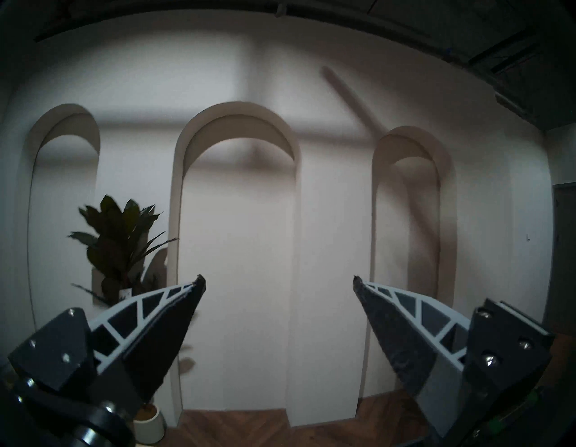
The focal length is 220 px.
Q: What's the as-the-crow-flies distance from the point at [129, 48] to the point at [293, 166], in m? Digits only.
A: 1.461
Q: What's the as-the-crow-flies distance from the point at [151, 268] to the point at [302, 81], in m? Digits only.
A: 1.547
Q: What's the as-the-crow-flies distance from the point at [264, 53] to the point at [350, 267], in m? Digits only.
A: 1.570
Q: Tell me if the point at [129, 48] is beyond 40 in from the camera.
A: Yes.
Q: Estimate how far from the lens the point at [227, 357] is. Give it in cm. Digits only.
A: 147.2
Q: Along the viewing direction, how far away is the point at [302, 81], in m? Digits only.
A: 1.414
